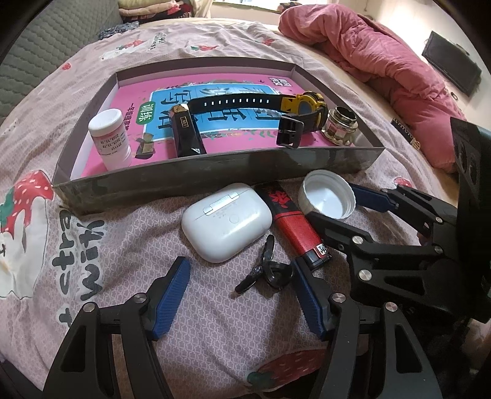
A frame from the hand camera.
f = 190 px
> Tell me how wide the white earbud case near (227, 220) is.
Approximately 5.7 centimeters
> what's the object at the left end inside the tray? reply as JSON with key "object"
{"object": "small white-capped bottle"}
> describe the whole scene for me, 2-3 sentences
A grey tray with a pink and blue printed base sits on a strawberry-patterned sheet, holding a small white-capped bottle, a black wristwatch and a small jar. In front of it are a white earbud case, a red and black item, a white round cap and a small black piece. Black gripper parts with blue pads reach in from the bottom and right, and a pink blanket is bunched up in the background.
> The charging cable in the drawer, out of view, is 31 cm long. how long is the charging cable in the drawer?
The charging cable is 31 cm long.
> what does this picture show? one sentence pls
Black robot grippers working around a tray and some small everyday items on a patterned bed sheet.
